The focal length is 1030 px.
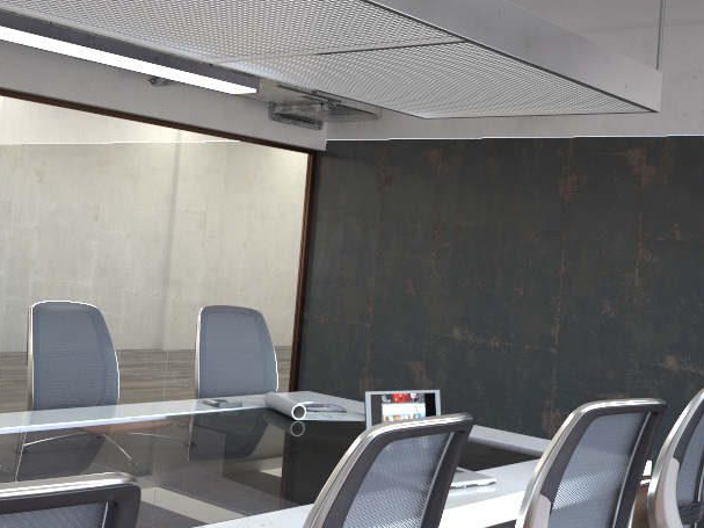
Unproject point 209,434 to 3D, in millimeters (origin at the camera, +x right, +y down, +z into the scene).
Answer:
(-562, 668, 4067)

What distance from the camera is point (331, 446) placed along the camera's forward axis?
4055 mm

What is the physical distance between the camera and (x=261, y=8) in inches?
137

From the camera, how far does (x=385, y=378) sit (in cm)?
900

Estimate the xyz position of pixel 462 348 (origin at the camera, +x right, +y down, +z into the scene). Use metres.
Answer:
(0.90, 0.69, 8.53)

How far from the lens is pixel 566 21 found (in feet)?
25.0

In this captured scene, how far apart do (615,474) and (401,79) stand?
86.6 inches

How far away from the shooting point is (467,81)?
4622 millimetres

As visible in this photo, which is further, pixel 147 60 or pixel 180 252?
pixel 180 252

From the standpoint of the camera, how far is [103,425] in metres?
4.06

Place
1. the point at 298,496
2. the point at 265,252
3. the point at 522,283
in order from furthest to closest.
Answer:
1. the point at 265,252
2. the point at 522,283
3. the point at 298,496

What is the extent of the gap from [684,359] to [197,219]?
12.9 feet

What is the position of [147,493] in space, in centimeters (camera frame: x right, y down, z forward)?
(-60, 67, 305)

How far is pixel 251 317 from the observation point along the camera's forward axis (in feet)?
18.3

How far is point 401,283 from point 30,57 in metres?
3.66

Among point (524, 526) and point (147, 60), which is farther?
point (147, 60)

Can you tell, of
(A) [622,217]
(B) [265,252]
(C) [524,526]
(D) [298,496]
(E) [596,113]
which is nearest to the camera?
(C) [524,526]

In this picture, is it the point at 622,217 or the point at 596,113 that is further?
the point at 622,217

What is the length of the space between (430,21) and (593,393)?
16.2 ft

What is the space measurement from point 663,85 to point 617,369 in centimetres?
210

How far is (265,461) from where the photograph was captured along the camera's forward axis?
12.0ft

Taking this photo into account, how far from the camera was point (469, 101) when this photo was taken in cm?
518

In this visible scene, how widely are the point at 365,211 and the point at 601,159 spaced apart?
2.27 meters
